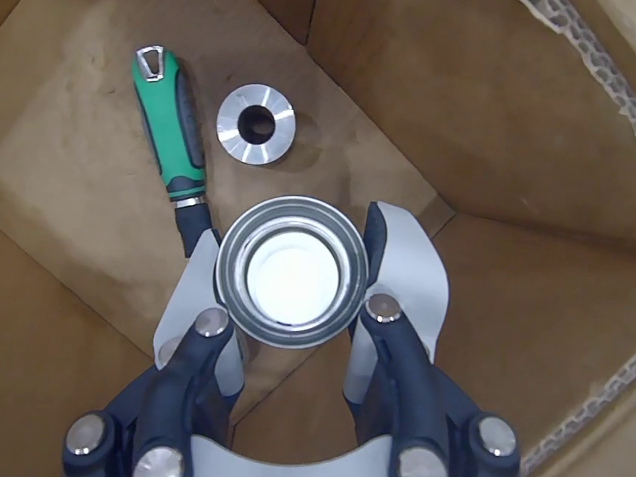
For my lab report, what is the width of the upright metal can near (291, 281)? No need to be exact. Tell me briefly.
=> The width of the upright metal can near (291, 281) is 4 cm.
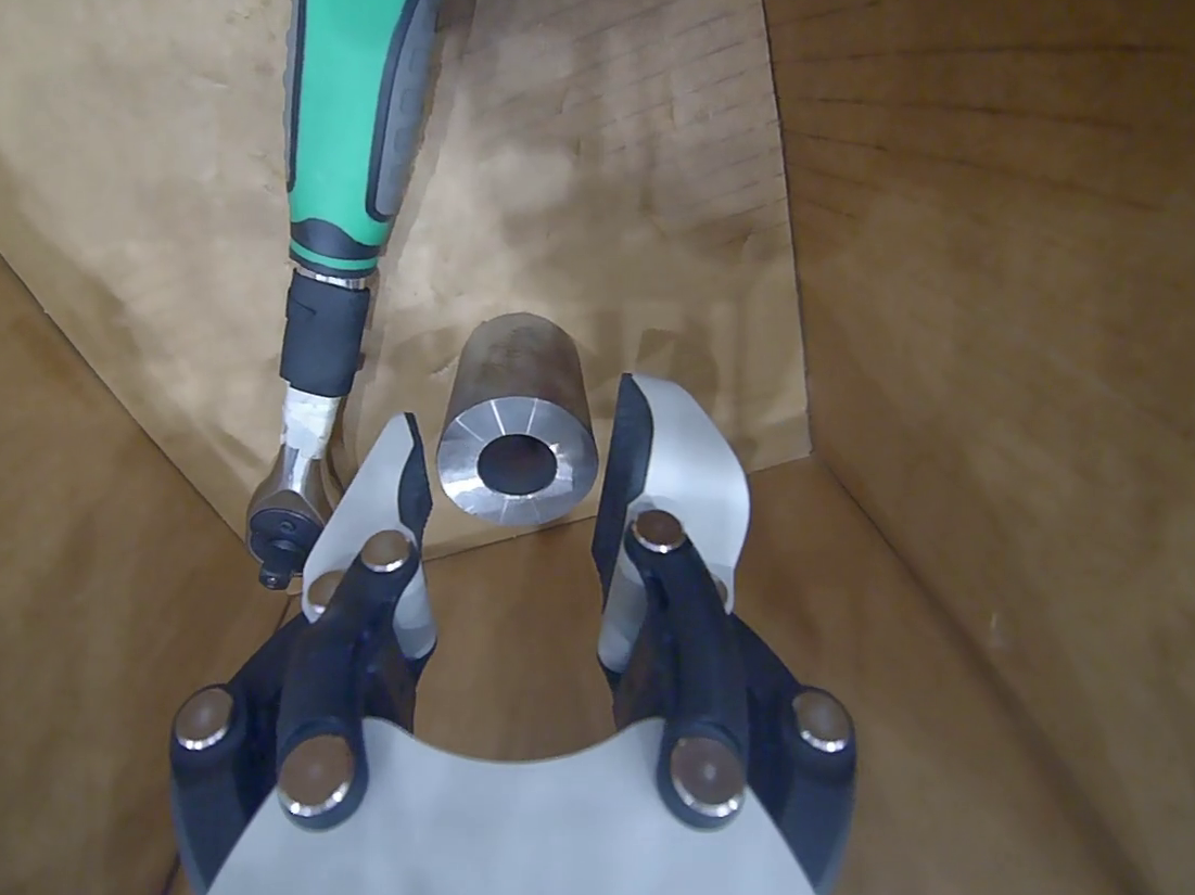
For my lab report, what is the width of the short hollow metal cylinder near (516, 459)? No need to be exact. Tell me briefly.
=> The width of the short hollow metal cylinder near (516, 459) is 3 cm.
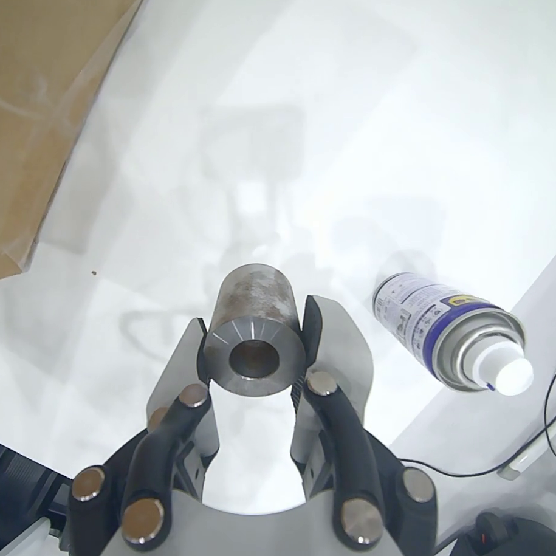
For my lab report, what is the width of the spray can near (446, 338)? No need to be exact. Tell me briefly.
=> The width of the spray can near (446, 338) is 5 cm.
